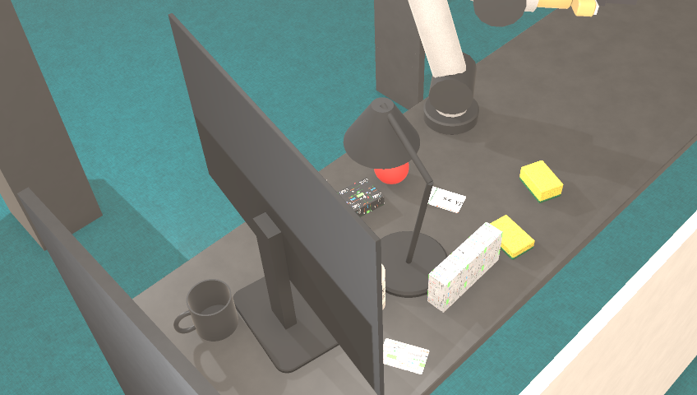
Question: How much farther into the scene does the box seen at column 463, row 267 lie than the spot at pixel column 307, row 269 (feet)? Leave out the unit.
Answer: 0.7

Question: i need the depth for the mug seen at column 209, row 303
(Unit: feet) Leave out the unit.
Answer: 4.8

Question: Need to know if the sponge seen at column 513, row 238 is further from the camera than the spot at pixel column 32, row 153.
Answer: no

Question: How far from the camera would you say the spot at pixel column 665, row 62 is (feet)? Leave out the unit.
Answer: 6.4

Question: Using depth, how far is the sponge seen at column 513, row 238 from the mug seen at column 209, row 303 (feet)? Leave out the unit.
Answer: 2.1

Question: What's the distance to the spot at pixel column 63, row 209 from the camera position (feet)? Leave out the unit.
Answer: 9.1

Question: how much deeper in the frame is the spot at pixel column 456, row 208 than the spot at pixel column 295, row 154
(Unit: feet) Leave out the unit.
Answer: 2.0

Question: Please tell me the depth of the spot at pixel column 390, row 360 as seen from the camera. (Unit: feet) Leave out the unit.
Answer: 4.5

